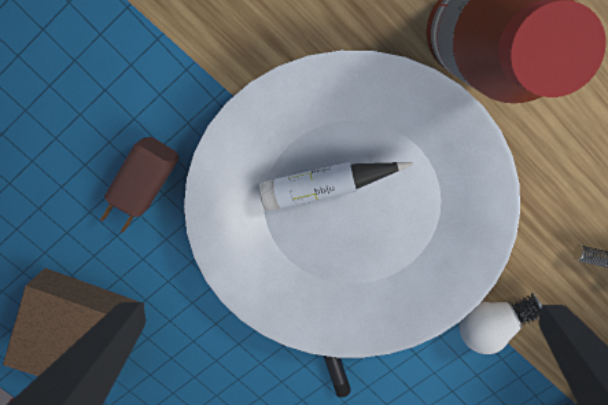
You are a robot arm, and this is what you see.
How far left or right, up or down, and forward or back must the fingertips move to reach the bottle located at column 516, row 37 (cm)? -> right: 5.4, then up: 5.8, then forward: 6.1
Distance between end-effector fingertips and the plate located at column 369, row 239 (cm)? Just the number. -> 18.0
State the up/down offset of the battery located at column 338, row 375 from the gripper's pointing line in the end effector's frame. Answer in cm. -> down: 16.6
